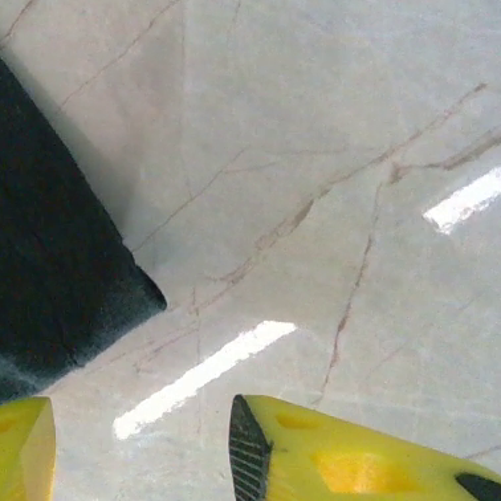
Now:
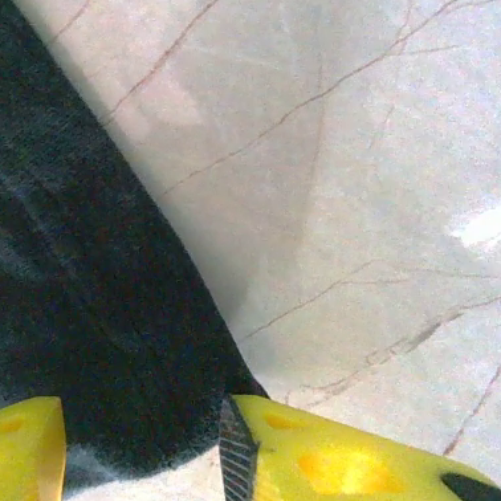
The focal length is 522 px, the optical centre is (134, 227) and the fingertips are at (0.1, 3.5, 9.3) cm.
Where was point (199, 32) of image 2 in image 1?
out of view
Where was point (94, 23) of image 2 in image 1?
out of view
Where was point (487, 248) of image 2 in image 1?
[339, 124]
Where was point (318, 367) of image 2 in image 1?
[216, 258]
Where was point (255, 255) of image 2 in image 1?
[144, 154]
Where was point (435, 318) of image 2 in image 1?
[308, 197]
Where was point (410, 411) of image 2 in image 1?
[302, 291]
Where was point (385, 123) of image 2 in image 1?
[236, 18]
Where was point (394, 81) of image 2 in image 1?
out of view
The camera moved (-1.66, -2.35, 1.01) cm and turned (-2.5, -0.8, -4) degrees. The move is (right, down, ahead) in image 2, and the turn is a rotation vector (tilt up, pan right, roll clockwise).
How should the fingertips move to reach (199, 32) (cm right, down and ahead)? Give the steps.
Match in image 1: out of view, so can't triangulate
Depth ≈ 8.1 cm
Right of the camera = (x - centre x) · depth / focal length = (199 - 134) · 8.1 / 522 = 1.0 cm
Down from the camera = (y - centre y) · depth / focal length = (32 - 227) · 8.1 / 522 = -3.0 cm
From the fingertips = (right, down, depth) - fingertips = (1.0, -3.0, 8.1) - (0.1, 3.5, 9.3) = (0.9, -6.5, -1.2) cm
Between the fingers? no
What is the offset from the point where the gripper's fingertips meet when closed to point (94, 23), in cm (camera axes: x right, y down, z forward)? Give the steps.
Match in image 1: out of view, so can't triangulate
Depth ≈ 8.4 cm
Right of the camera = (x - centre x) · depth / focal length = (94 - 134) · 8.4 / 522 = -0.6 cm
Down from the camera = (y - centre y) · depth / focal length = (23 - 227) · 8.4 / 522 = -3.3 cm
From the fingertips = (right, down, depth) - fingertips = (-0.6, -3.3, 8.4) - (0.1, 3.5, 9.3) = (-0.7, -6.8, -0.9) cm
Between the fingers? no
